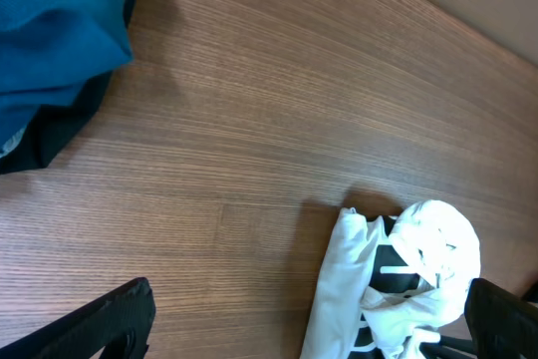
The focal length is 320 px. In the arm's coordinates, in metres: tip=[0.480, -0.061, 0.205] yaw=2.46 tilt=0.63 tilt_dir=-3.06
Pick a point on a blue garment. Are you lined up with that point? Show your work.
Blue garment: at (60, 38)
Spot straight below the gripper: (197, 210)
Error right in the picture ≈ -0.080 m
Error up in the picture ≈ 0.100 m
Picture right, in the arm's axes = (cos(yaw), sin(yaw)) = (cos(2.46), sin(2.46)) = (-0.777, 0.630)
Picture up, in the arm's axes = (-sin(yaw), cos(yaw)) = (-0.630, -0.777)
Move = error right × picture right + error up × picture up = -0.080 × (-0.777, 0.630) + 0.100 × (-0.630, -0.777) = (-0.001, -0.128) m
New position = tip + move = (0.480, -0.061) + (-0.001, -0.128) = (0.479, -0.189) m
Distance to move = √((-0.001)² + (-0.128)²) = 0.128 m
Lined up (within 0.02 m)? 0.128 ≥ 0.02, so no
